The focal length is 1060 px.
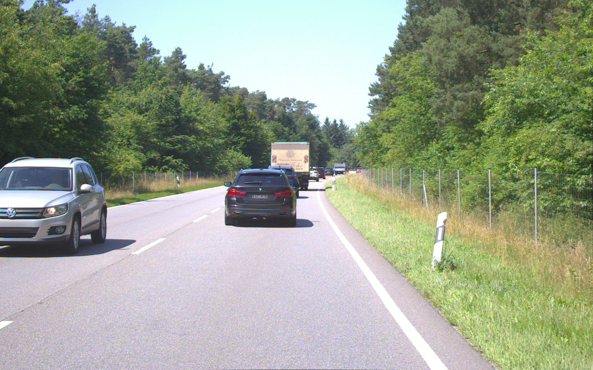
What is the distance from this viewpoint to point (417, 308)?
11433 millimetres

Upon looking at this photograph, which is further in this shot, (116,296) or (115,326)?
(116,296)

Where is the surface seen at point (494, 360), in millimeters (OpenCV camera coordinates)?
(1570, 1403, 8310)

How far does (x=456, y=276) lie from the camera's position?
13247 mm

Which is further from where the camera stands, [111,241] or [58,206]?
[111,241]

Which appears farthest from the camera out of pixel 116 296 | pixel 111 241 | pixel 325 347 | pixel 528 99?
pixel 528 99

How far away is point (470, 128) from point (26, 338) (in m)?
51.8

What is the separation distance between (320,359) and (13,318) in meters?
3.62

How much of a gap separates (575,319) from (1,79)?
111 ft

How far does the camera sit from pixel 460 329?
1007 cm

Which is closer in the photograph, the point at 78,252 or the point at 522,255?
the point at 522,255

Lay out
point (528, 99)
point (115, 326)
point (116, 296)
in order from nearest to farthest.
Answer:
point (115, 326), point (116, 296), point (528, 99)

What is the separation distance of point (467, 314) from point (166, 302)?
3494mm

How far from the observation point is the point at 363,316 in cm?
1090

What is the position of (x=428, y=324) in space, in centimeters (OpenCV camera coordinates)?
(130, 139, 1030)

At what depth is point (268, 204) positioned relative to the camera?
25.9 meters

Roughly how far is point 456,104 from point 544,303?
45.5m

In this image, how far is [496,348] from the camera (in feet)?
28.3

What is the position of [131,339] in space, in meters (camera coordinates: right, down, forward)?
(-1.44, 1.39, 9.34)

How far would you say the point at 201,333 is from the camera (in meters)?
9.65

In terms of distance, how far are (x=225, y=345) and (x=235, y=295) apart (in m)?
3.55

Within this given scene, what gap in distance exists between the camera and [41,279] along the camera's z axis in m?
14.0

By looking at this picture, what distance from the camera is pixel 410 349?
8895mm
